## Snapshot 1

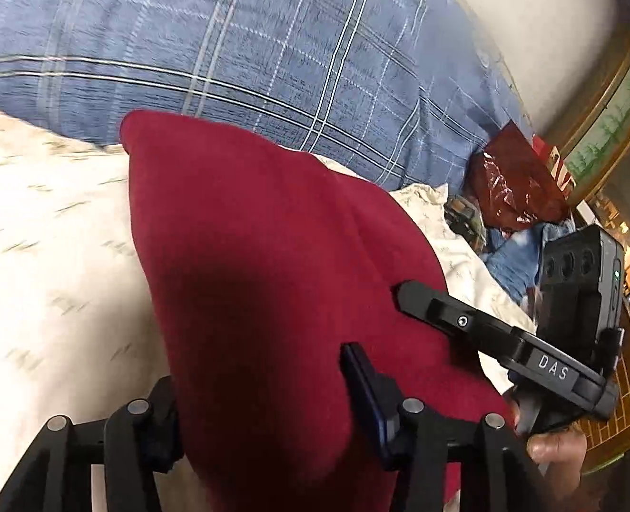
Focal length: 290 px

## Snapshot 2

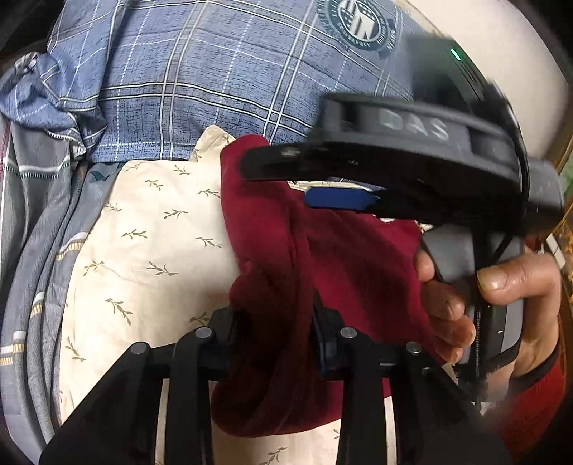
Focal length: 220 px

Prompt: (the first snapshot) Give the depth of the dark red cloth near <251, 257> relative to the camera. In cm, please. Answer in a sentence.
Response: That's 10.4 cm.

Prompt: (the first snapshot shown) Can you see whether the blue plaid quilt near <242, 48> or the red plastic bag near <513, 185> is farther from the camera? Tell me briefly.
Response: the red plastic bag

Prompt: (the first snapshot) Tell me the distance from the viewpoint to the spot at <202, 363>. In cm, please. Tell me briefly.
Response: Close to 8.1 cm.

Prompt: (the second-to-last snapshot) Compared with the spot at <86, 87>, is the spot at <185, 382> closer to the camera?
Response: yep

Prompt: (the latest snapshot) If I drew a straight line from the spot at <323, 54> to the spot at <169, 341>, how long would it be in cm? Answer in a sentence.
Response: It comes to 37.9 cm.

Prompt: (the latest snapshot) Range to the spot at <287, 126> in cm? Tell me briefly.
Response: About 27.8 cm from the camera.

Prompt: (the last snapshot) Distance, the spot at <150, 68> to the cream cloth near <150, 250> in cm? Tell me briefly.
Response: Around 23.9 cm, point to point.

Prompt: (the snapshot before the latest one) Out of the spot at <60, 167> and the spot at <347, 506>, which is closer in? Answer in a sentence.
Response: The nearer one is the spot at <347, 506>.

